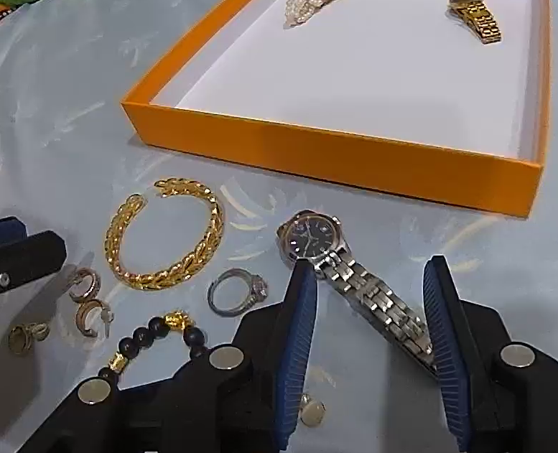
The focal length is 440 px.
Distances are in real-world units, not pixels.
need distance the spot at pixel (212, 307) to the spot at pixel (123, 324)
roughly 0.044 m

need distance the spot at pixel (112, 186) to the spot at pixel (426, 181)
roughly 0.166 m

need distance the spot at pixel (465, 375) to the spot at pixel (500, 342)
roughly 0.013 m

